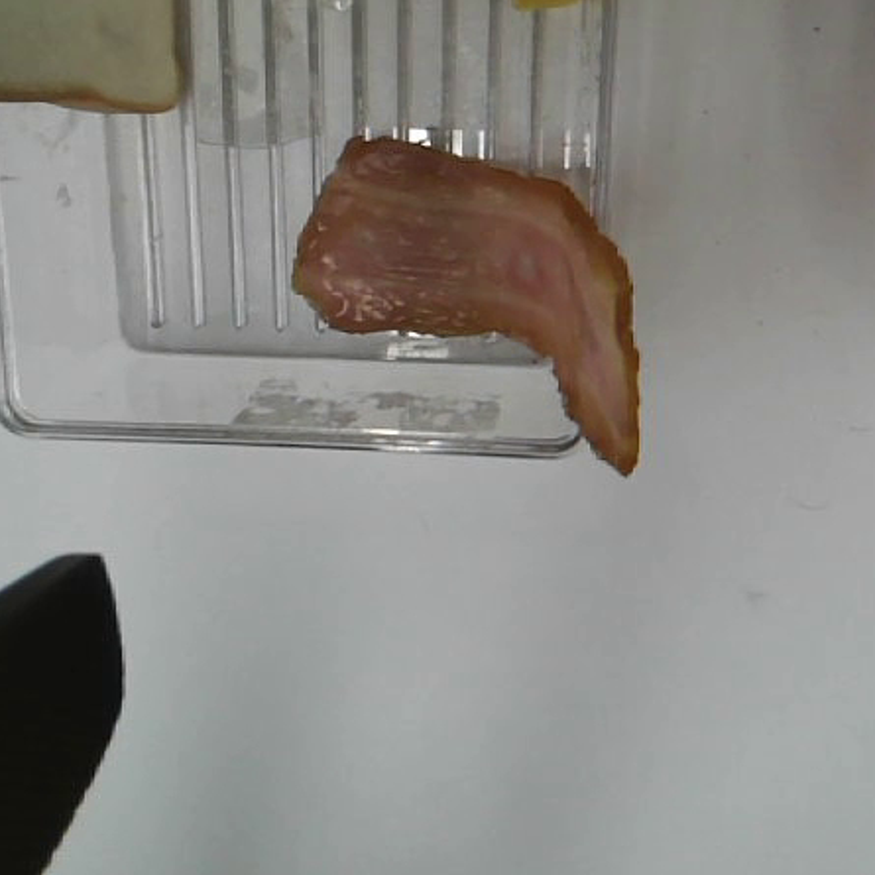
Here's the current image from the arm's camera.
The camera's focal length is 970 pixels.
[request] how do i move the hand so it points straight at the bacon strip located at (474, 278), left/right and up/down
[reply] 6 millimeters to the left and 5 millimeters up, roughly.
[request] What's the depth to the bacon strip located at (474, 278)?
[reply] Maybe 245 millimeters.
